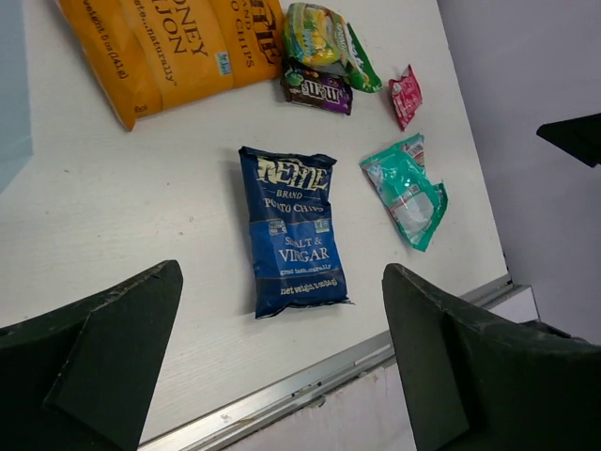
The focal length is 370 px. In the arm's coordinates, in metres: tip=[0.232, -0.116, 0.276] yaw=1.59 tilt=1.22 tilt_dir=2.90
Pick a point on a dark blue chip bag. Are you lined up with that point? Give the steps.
Dark blue chip bag: at (299, 274)
Where the gripper would land if lowered vertically: (133, 301)
Gap right in the picture ≈ 0.168 m
Gap up in the picture ≈ 0.036 m
Picture right, in the arm's axes = (cos(yaw), sin(yaw)) = (cos(1.59), sin(1.59)) = (-0.019, 1.000)
Picture up, in the arm's axes = (-sin(yaw), cos(yaw)) = (-1.000, -0.019)
Move = gap right × picture right + gap up × picture up = 0.168 × (-0.019, 1.000) + 0.036 × (-1.000, -0.019) = (-0.039, 0.167) m
Target = tip + move = (0.232, -0.116) + (-0.039, 0.167) = (0.193, 0.051) m
Distance to move = √((-0.039)² + 0.167²) = 0.171 m
Lined up (within 0.02 m)? 0.171 ≥ 0.02, so no
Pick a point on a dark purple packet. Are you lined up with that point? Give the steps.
Dark purple packet: at (305, 86)
Where the gripper would land if lowered vertically: (133, 301)
Gap right in the picture ≈ 0.185 m
Gap up in the picture ≈ 0.298 m
Picture right, in the arm's axes = (cos(yaw), sin(yaw)) = (cos(1.59), sin(1.59)) = (-0.019, 1.000)
Picture up, in the arm's axes = (-sin(yaw), cos(yaw)) = (-1.000, -0.019)
Move = gap right × picture right + gap up × picture up = 0.185 × (-0.019, 1.000) + 0.298 × (-1.000, -0.019) = (-0.302, 0.179) m
Target = tip + move = (0.232, -0.116) + (-0.302, 0.179) = (-0.070, 0.063) m
Distance to move = √((-0.302)² + 0.179²) = 0.351 m
Lined up (within 0.02 m)? 0.351 ≥ 0.02, so no
